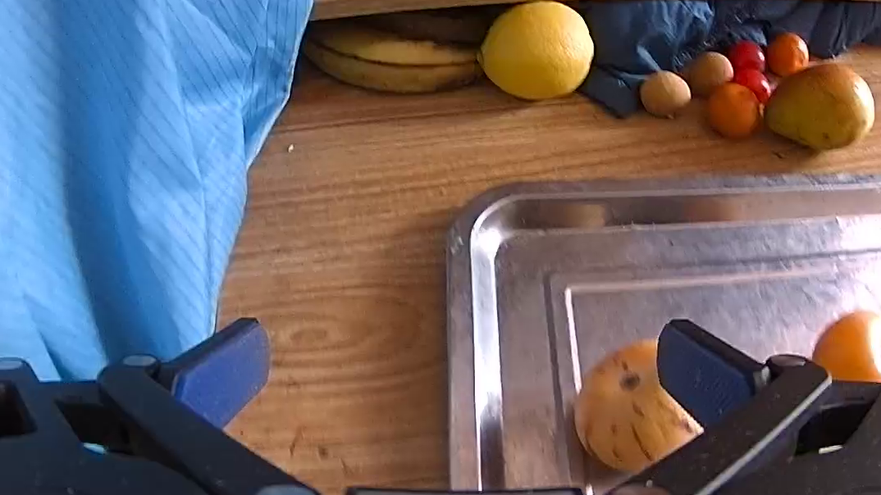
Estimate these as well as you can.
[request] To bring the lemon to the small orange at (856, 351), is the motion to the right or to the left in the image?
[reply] right
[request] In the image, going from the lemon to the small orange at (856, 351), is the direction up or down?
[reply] down
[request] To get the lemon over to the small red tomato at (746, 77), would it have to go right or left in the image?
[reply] right
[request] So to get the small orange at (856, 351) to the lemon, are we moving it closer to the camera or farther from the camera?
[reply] farther
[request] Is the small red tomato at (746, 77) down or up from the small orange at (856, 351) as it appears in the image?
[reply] up
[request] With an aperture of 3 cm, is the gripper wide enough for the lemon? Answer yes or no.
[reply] no
